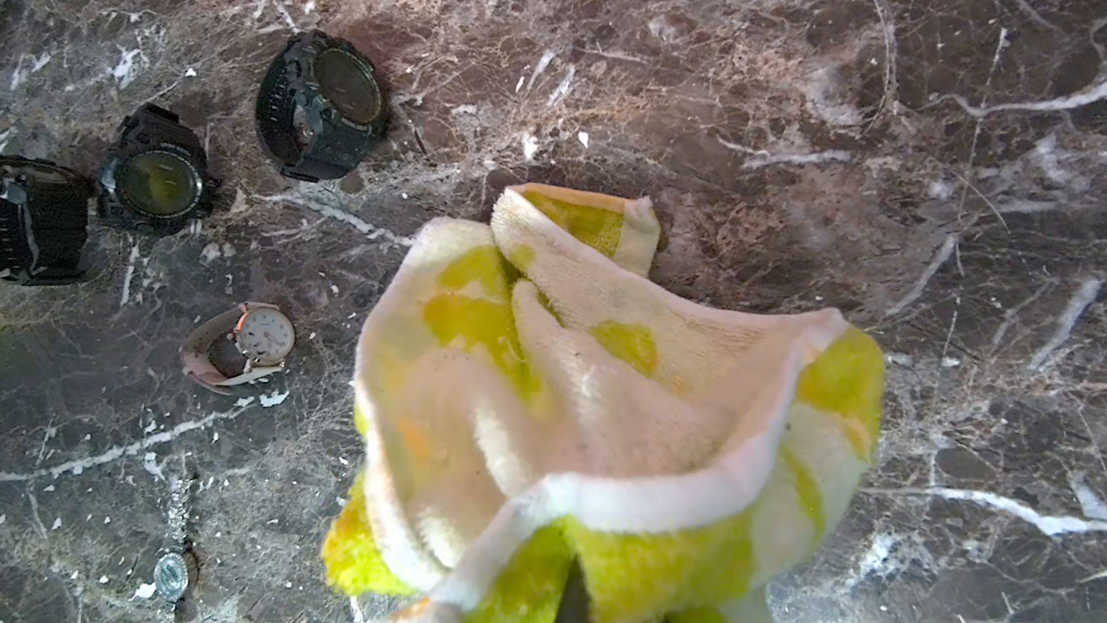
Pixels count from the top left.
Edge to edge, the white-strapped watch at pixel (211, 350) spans 71 millimetres.
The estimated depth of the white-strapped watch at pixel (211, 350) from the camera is 312 millimetres.
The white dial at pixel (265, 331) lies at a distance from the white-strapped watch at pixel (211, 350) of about 62 millimetres.
